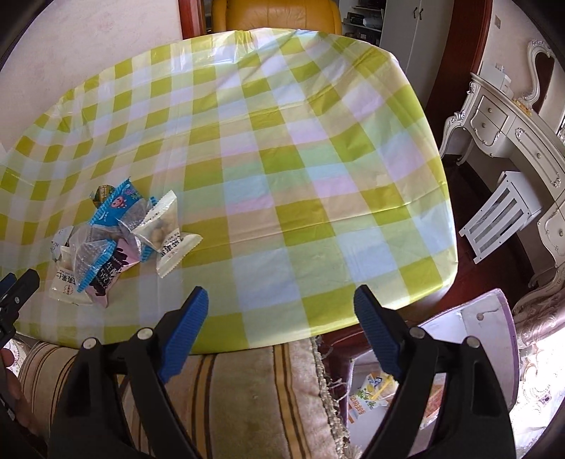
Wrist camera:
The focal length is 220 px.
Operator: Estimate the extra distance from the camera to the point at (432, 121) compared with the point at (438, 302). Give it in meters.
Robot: 0.899
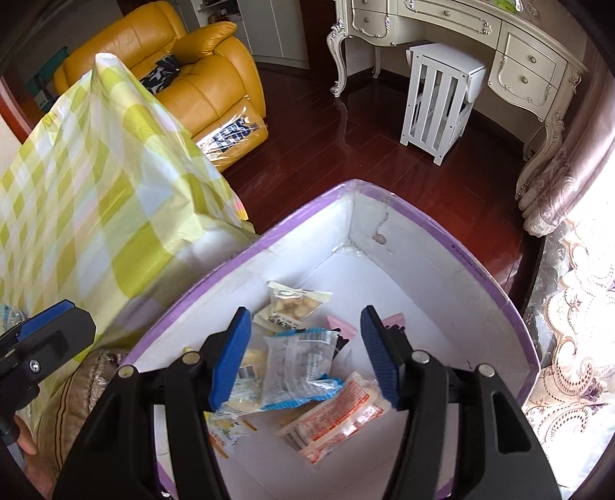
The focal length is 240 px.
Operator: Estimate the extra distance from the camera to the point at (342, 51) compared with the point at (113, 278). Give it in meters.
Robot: 0.802
